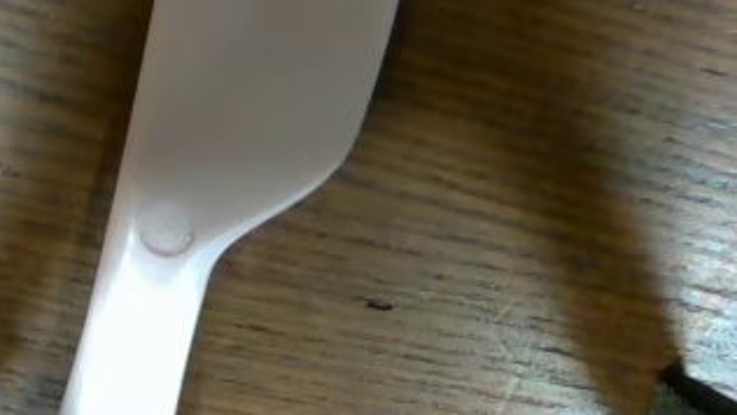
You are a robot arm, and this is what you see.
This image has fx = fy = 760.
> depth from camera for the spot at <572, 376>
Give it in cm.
That's 9.7 cm.
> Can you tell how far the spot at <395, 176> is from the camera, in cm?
Close to 8.2 cm.
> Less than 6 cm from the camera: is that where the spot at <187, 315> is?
Nope
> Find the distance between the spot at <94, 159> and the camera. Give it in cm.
I'd say 7.9 cm.
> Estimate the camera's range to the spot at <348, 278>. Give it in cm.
It's 8.8 cm away.
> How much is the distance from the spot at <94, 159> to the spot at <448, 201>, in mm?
The distance is about 39 mm.
